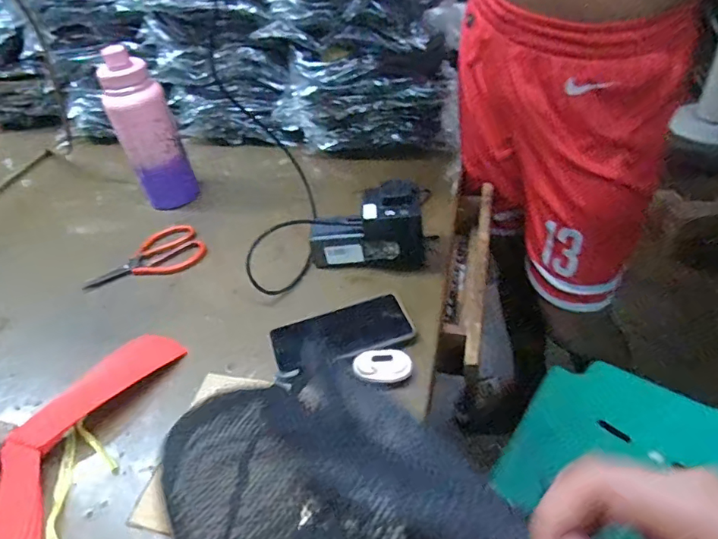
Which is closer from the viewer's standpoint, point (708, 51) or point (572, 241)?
point (572, 241)

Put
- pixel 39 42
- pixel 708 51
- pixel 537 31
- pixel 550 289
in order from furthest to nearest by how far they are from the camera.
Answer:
pixel 708 51 → pixel 39 42 → pixel 550 289 → pixel 537 31

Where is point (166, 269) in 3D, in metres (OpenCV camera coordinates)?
(-0.277, 0.001, 0.713)

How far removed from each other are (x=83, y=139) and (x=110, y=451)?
0.775 meters

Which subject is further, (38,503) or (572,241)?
(572,241)

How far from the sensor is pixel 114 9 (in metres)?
0.848

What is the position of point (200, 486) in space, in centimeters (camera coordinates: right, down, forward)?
(-14.3, 19.6, 44.8)

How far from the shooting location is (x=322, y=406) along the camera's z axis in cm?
53.0

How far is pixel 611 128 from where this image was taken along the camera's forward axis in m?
0.630

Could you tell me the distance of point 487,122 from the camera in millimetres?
741

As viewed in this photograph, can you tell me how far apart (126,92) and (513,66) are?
55.1 cm

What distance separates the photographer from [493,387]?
4.030 feet

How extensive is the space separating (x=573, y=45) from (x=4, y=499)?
0.771 meters

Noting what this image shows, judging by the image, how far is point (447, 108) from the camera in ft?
2.902

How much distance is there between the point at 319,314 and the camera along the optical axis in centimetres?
63.9

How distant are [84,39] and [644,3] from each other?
887 millimetres

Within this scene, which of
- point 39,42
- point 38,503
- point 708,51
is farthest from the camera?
point 708,51

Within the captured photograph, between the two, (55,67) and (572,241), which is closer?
(572,241)

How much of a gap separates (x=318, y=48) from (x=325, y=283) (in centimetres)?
37.5

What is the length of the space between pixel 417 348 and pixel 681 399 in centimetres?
53.8

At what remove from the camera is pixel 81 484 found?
49.7cm

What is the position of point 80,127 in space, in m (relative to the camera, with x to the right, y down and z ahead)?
(-0.555, -0.283, 0.986)

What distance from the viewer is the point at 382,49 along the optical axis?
2.426 ft
